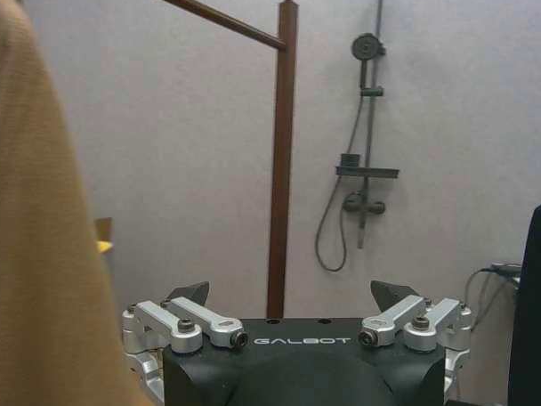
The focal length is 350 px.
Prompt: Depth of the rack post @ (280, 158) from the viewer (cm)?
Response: Its depth is about 90.6 centimetres.

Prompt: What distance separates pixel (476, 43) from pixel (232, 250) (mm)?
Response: ~1513 millimetres

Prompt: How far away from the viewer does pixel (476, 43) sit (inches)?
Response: Its depth is about 60.0 inches.

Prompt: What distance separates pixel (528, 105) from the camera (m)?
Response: Somewhere near 1.486 metres.

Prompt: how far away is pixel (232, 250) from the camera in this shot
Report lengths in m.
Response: That's 1.905 metres.

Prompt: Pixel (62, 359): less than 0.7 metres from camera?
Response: yes

